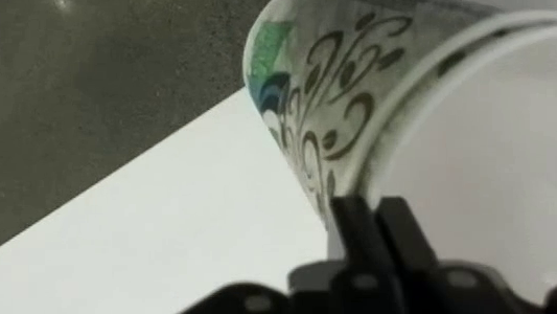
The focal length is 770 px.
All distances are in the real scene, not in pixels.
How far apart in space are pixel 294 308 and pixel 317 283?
0.014 meters

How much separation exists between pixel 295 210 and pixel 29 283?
0.169 m

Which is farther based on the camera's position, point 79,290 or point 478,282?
point 79,290

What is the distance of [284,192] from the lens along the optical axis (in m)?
0.320

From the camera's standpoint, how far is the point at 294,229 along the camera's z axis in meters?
0.319

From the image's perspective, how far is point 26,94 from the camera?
160.0 centimetres

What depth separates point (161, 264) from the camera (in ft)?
1.167

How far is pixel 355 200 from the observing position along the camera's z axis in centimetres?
16.4

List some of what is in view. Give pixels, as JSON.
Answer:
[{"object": "cups", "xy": [343, 62]}]

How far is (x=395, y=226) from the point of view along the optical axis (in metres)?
0.153

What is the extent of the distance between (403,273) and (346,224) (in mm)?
20

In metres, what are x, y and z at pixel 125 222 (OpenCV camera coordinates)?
(-0.074, 0.032, 0.365)

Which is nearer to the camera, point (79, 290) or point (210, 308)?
point (210, 308)

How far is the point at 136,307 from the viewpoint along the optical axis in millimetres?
365

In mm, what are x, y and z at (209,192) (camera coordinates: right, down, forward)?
(-31, 16, 339)

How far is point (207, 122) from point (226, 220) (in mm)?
44

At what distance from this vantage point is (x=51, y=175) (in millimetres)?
1576
